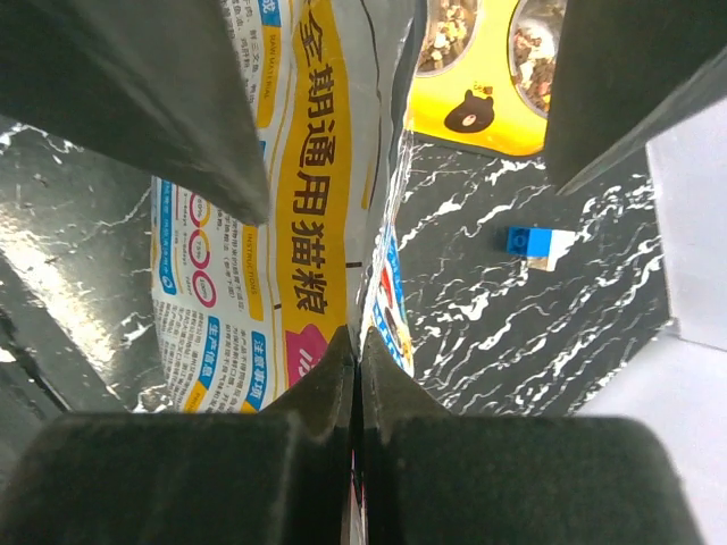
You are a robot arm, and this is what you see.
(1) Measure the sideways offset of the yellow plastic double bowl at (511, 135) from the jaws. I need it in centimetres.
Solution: It comes to 15.5 cm to the right.
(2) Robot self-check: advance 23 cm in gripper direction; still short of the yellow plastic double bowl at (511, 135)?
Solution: Yes
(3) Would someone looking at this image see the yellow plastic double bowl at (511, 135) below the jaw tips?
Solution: No.
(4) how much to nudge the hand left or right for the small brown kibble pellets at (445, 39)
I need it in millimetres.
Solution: It's 74 mm to the right.
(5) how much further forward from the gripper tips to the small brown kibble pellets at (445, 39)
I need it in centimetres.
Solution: Approximately 34.0 cm.
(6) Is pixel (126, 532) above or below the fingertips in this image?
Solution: In the image, pixel (126, 532) is below the fingertips.
